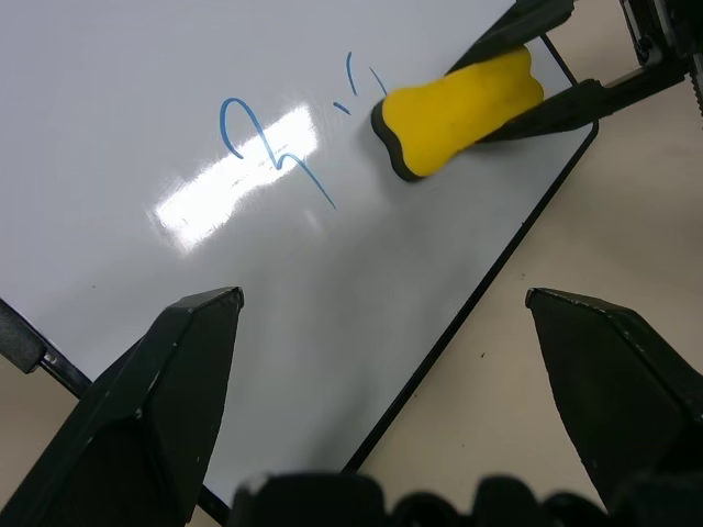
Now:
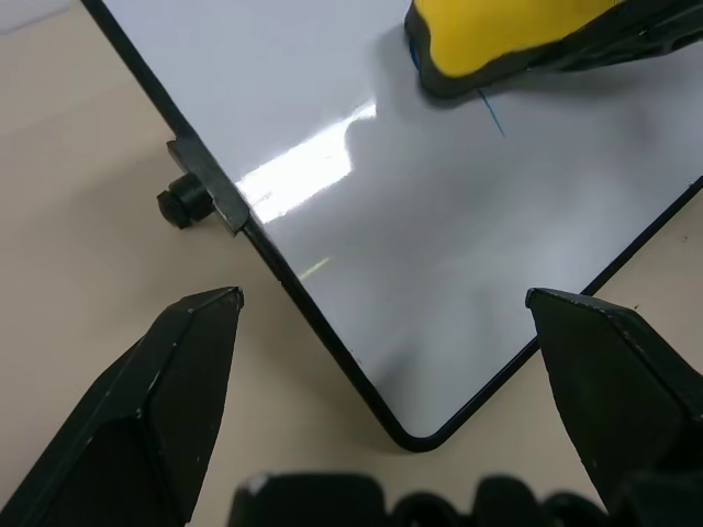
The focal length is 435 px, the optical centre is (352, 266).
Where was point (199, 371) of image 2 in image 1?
on the gripper
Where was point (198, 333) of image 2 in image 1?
on the gripper
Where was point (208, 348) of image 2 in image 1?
on the gripper
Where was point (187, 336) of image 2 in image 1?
on the gripper
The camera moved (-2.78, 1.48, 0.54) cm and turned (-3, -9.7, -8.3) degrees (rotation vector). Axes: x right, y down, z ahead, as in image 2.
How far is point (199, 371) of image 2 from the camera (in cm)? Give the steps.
Match in image 1: it moves with the camera, so can't triangulate
Estimated depth ≈ 7.6 cm
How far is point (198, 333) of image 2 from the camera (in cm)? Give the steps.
Match in image 1: it moves with the camera, so can't triangulate
Estimated depth ≈ 7.6 cm
